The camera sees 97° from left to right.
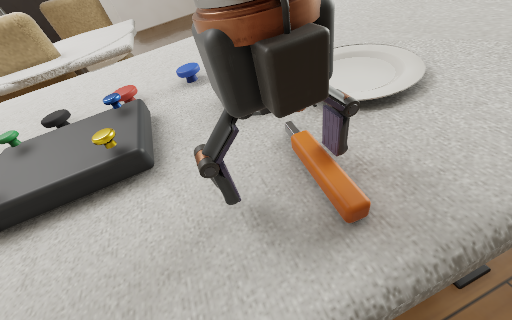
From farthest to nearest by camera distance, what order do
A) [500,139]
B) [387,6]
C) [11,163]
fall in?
1. [387,6]
2. [11,163]
3. [500,139]

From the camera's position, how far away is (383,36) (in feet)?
1.413

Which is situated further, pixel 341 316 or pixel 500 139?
pixel 500 139

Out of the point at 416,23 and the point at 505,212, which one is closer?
the point at 505,212

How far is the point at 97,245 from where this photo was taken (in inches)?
8.88

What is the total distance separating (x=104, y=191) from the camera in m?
0.282

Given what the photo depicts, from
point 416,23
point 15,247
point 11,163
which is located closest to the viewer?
point 15,247

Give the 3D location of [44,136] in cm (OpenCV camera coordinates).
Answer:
(-32.3, -3.6, 34.8)

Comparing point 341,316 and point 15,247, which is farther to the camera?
point 15,247

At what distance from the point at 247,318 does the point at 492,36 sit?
1.673 feet

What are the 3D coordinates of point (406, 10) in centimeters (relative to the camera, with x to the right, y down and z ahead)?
(33.1, -32.8, 50.1)

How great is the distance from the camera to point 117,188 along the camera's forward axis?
28.0 cm

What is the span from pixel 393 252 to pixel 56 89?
2.775 ft

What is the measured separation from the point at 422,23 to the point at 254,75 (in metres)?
0.497

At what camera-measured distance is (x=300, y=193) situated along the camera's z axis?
219mm

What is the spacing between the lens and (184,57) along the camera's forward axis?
596 mm

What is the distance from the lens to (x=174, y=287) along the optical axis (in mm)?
181

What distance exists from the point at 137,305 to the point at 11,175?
25.9 cm

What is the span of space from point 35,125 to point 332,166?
604 millimetres

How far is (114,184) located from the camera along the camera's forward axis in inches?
11.30

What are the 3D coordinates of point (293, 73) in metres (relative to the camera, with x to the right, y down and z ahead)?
(0.017, -0.040, 0.105)

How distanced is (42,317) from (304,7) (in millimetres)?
290

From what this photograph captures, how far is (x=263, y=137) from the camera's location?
0.291 metres
